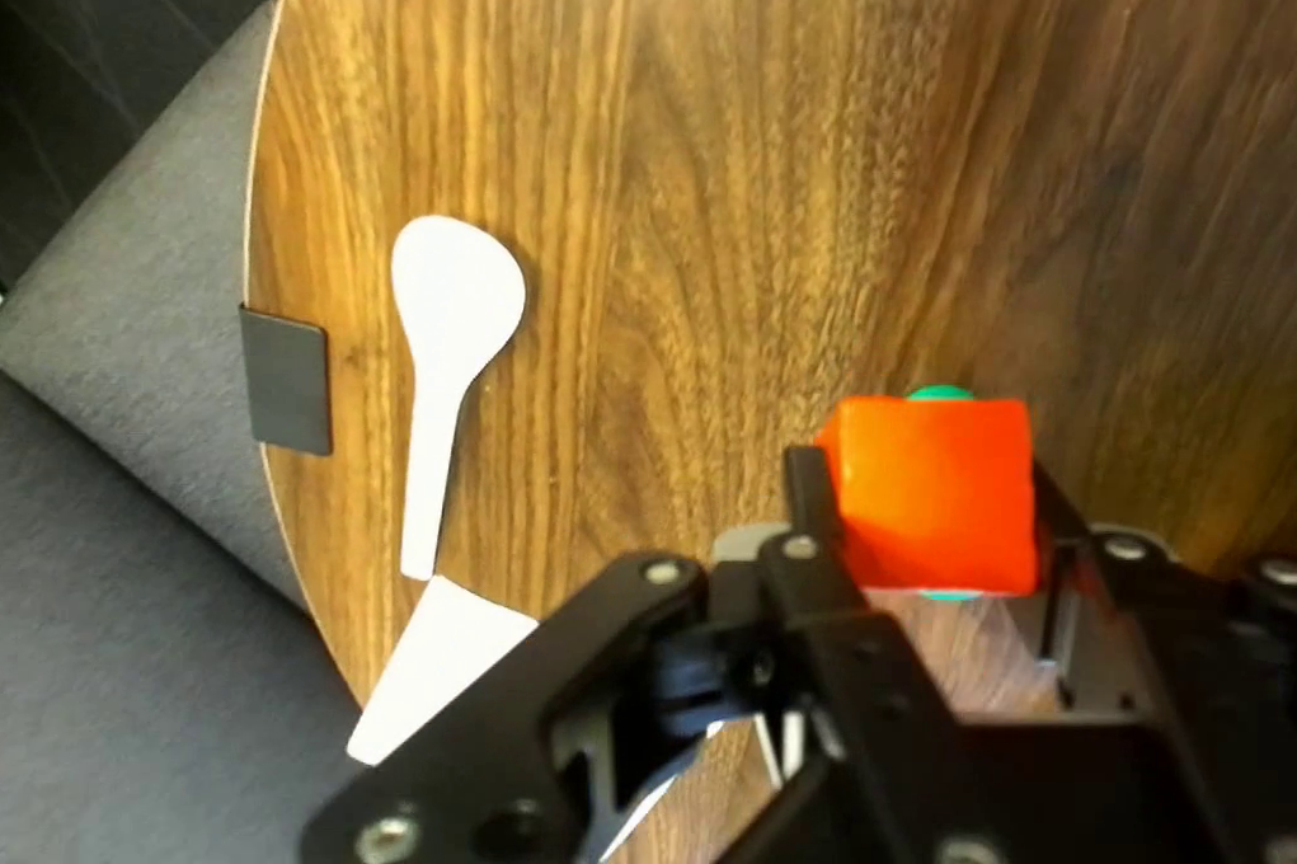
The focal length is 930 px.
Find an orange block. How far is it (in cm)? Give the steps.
Location: (929, 455)
Edge pixels: (837, 495), (1033, 495)
Span in the image = 1033 − 837 = 196 px
Actual span ≈ 3.0 cm
Distance = focal length × actual span ÷ span in the image = 930 × 3.0 ÷ 196 = 14.2 cm
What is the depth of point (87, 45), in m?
1.177
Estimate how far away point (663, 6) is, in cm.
22.6
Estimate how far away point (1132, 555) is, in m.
0.126
